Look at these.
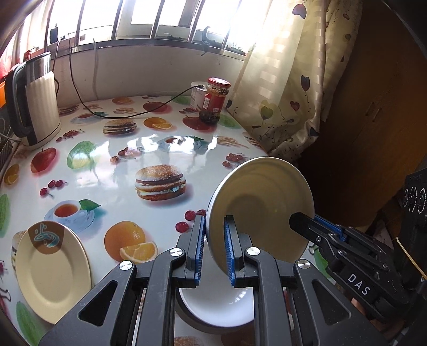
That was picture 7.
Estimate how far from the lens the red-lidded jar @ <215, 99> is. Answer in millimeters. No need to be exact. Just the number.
420
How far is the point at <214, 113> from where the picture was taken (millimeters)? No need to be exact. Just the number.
453
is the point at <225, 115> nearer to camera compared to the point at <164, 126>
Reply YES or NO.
NO
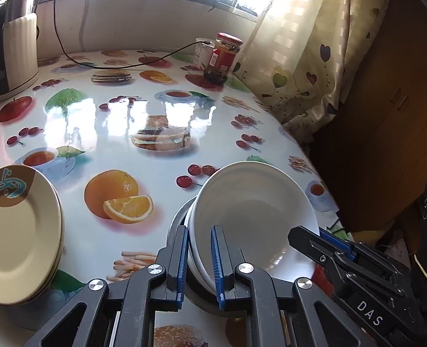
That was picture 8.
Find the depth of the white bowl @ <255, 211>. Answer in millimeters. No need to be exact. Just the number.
163
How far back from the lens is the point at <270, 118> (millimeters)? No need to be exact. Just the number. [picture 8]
441
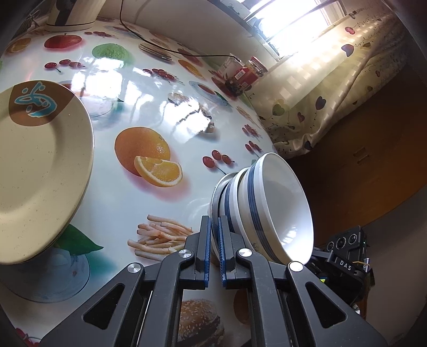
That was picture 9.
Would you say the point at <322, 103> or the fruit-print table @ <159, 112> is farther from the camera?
point at <322, 103>
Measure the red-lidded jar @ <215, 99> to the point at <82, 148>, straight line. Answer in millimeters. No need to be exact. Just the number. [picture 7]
366
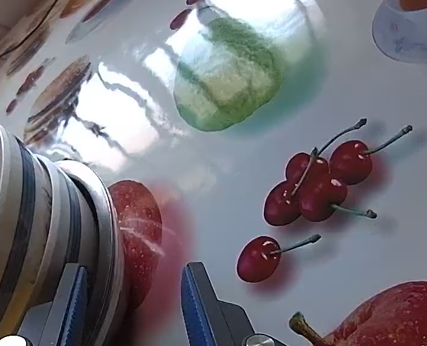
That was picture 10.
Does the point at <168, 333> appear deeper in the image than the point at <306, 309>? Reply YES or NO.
YES
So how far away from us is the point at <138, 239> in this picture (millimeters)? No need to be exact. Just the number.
179
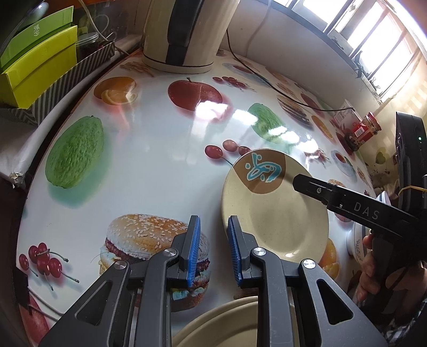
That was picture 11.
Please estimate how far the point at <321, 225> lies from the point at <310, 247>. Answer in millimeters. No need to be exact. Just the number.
33
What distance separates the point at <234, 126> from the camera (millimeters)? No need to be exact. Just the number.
210
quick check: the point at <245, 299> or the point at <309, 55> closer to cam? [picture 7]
point at <245, 299>
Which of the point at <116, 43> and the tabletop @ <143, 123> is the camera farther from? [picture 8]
point at <116, 43>
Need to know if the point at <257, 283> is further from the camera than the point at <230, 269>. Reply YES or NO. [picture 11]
NO
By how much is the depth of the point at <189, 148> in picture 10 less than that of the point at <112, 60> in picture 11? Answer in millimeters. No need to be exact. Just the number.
41
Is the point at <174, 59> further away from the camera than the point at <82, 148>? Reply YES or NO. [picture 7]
YES
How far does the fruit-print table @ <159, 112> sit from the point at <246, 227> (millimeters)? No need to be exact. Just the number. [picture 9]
181
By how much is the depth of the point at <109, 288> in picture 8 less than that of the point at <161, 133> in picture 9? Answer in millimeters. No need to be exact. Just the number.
125
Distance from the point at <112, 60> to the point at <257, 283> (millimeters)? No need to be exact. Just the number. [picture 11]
420
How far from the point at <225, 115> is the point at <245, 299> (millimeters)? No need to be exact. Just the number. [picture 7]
551
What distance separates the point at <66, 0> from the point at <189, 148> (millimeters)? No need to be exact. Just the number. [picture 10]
413
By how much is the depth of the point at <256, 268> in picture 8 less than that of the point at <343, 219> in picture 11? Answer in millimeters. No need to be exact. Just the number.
134
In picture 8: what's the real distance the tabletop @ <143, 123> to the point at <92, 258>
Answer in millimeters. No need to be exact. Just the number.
211
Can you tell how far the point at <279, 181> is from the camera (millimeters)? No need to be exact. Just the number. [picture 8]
162
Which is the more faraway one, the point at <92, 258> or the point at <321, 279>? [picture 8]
point at <321, 279>
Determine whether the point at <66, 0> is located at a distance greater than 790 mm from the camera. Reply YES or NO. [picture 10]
NO
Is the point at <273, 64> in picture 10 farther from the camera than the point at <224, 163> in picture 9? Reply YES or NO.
NO
